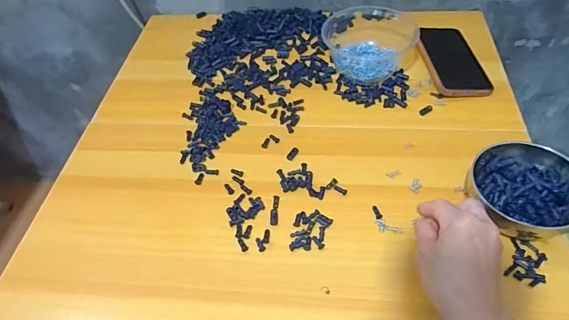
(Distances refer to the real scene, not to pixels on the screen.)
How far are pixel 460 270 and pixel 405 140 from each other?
0.229m

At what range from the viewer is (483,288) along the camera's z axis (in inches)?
12.98

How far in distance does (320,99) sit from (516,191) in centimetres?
28.8

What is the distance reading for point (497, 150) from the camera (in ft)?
1.532

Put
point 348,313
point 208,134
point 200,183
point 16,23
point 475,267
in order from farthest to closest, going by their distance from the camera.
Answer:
point 16,23
point 208,134
point 200,183
point 348,313
point 475,267

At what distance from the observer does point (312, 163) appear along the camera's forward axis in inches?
20.26

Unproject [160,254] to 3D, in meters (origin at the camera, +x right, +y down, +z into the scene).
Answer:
(-0.136, 0.104, 0.444)

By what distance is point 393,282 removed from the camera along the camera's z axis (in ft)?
1.304

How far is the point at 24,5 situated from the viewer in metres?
0.824

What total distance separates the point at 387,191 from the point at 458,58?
286 millimetres

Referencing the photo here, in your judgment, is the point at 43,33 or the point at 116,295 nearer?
the point at 116,295

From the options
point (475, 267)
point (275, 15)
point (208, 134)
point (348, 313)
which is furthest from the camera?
point (275, 15)

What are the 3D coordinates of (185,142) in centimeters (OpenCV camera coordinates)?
(-13.3, -2.3, 55.6)

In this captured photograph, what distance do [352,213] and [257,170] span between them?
0.132 meters

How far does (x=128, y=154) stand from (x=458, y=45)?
0.522 meters

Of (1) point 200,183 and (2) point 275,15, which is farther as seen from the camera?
(2) point 275,15

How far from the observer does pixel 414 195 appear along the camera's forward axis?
47.4cm

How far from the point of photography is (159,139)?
555mm

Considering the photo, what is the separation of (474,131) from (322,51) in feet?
0.883

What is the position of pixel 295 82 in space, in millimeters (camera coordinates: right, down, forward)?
(16, -115, 630)

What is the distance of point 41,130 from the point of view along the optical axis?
3.383 ft

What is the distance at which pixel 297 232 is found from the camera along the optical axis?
447mm

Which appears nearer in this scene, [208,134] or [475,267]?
[475,267]
